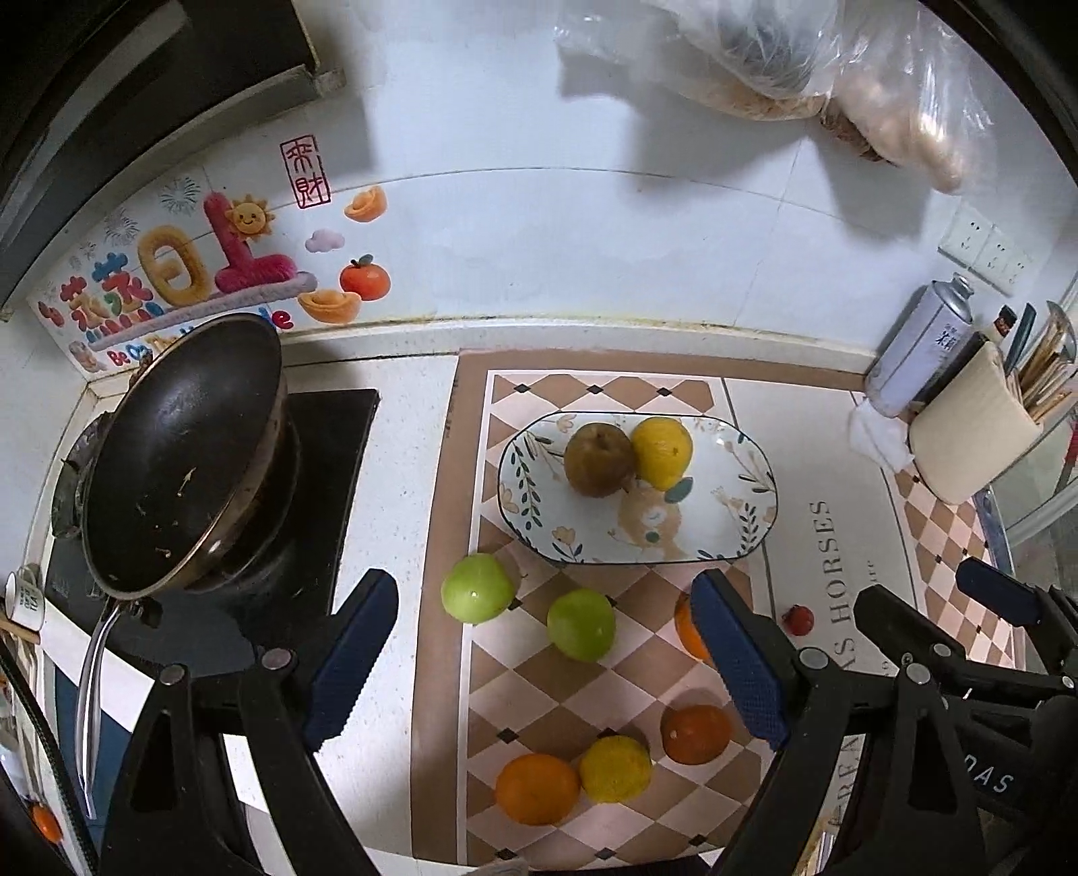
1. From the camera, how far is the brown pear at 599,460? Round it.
roughly 35 centimetres
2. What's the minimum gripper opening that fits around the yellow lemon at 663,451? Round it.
roughly 5 centimetres
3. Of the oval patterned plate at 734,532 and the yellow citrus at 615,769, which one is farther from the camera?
the oval patterned plate
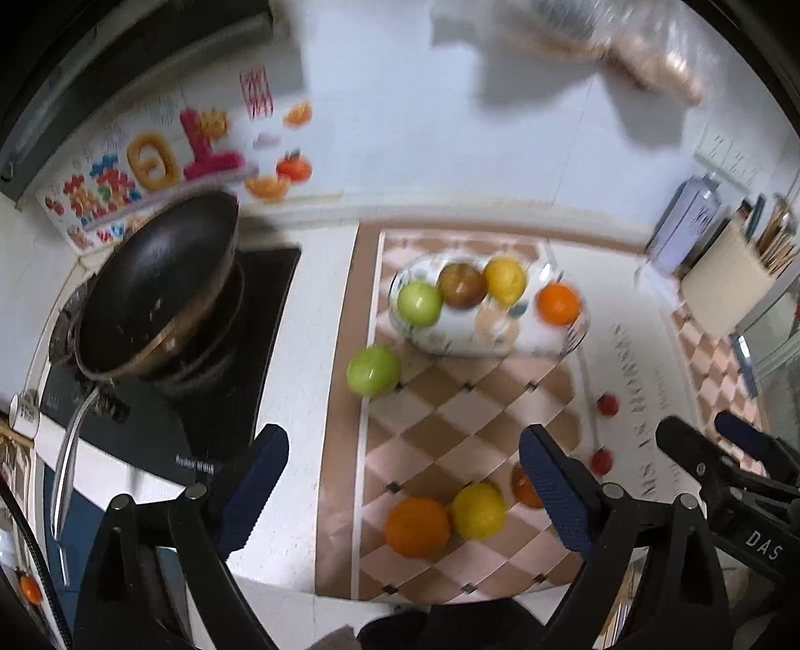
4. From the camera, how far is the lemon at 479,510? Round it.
roughly 25 centimetres
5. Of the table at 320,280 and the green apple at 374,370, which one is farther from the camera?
the table
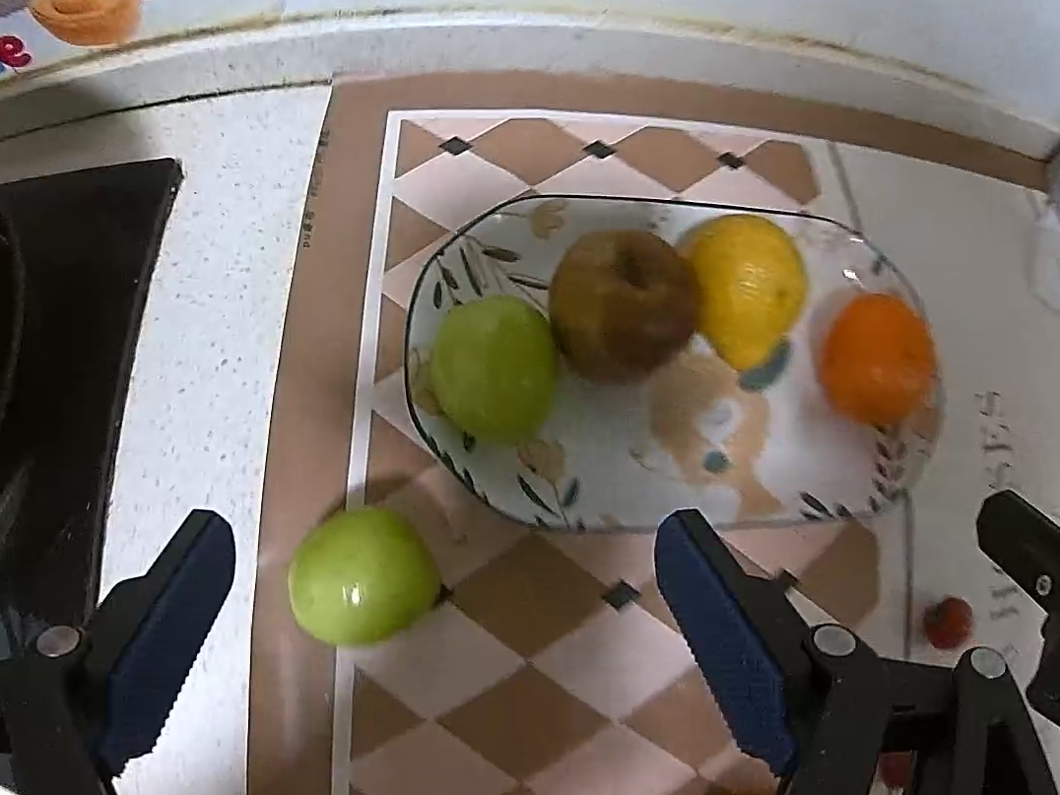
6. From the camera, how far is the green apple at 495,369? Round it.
roughly 23 centimetres
